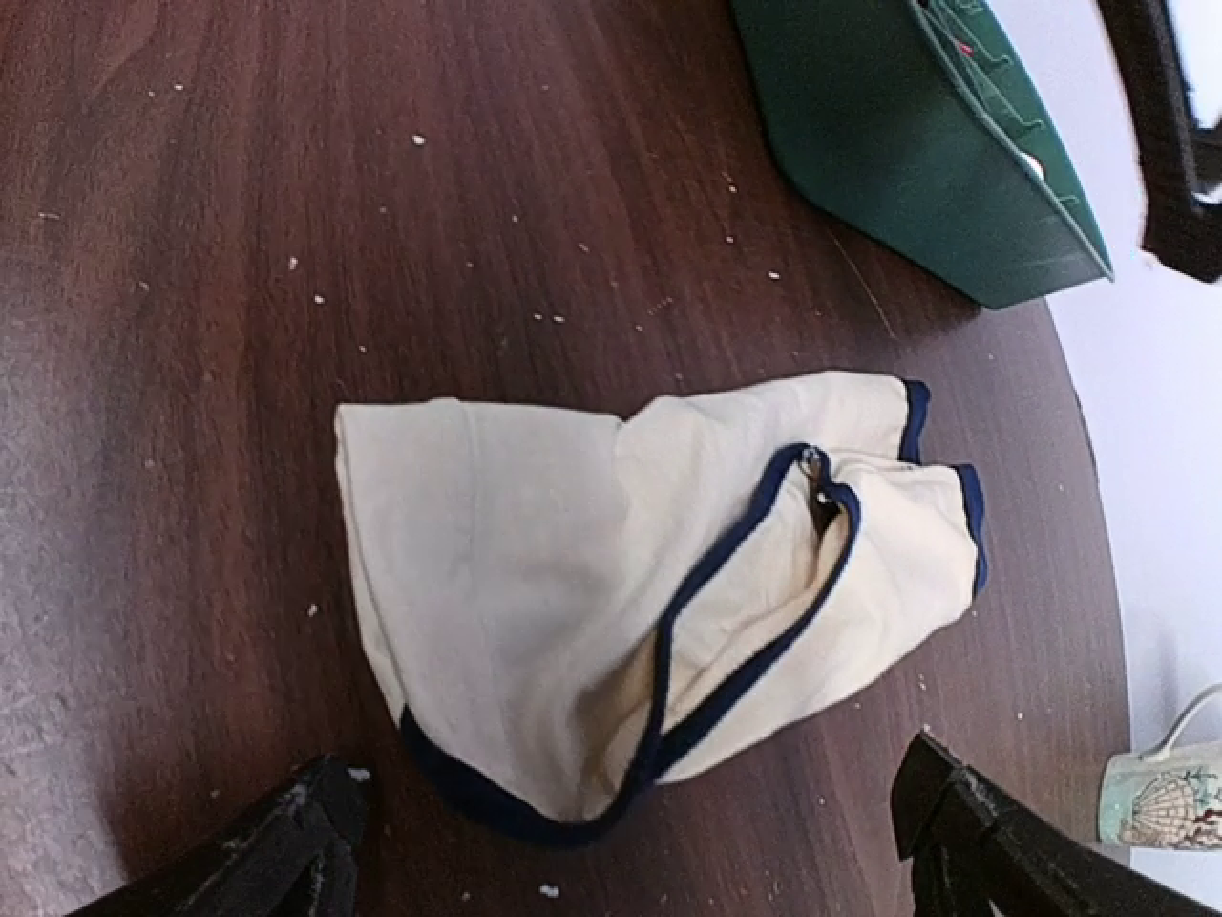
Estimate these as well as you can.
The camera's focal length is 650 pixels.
To reach the cloth at (604, 600), the green divided organizer box at (909, 128) would have to move horizontally in the image, toward the left.
In this shot, the vertical image direction of the green divided organizer box at (909, 128) with respect to the cloth at (604, 600) is up.
